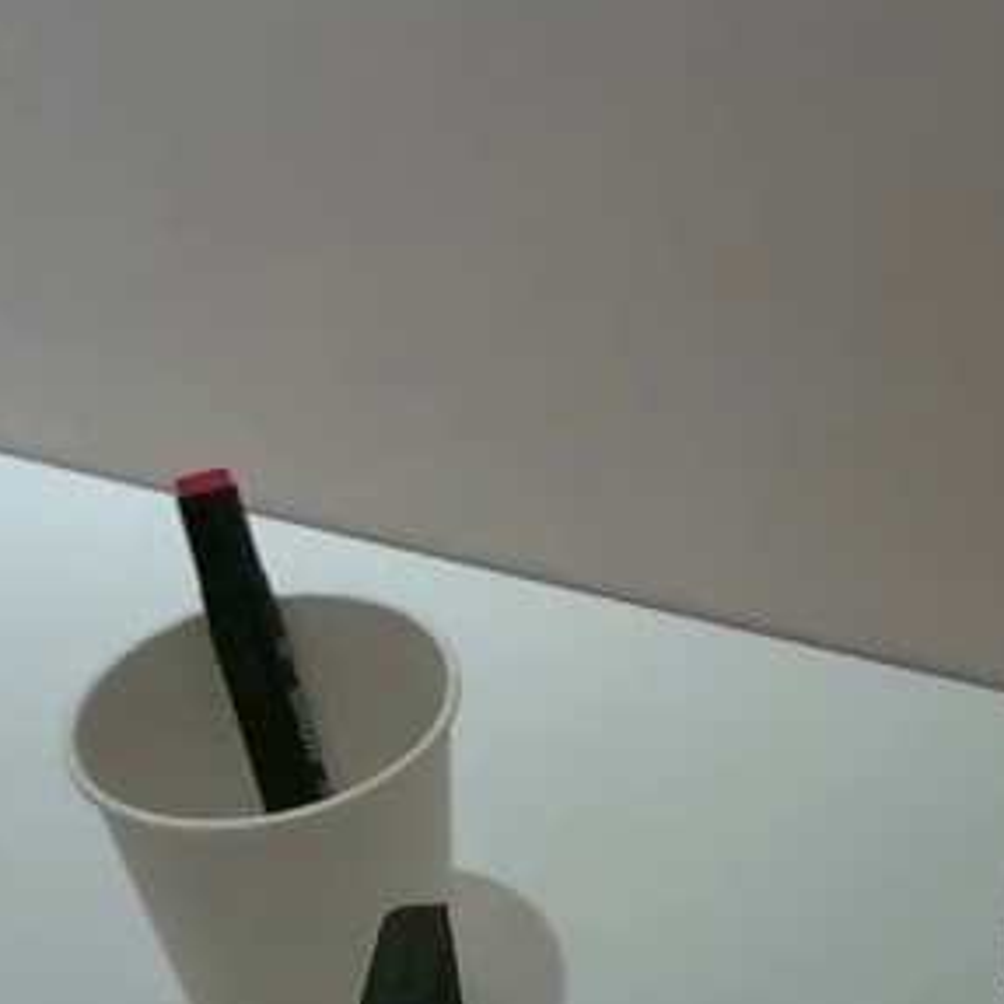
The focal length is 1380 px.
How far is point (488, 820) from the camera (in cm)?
45.0
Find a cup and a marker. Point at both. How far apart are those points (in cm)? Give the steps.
Cup: pixel (267, 907), depth ≈ 29.7 cm
Marker: pixel (288, 767), depth ≈ 34.4 cm
Offset across the image ≈ 2.4 cm
Depth offset = 34.4 - 29.7 = 4.7 cm
Straight-line distance = √(offset across the image² + depth offset²) = √(2.4² + 4.7²) = 5.3 cm
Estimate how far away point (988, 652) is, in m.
0.503
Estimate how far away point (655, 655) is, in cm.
52.9
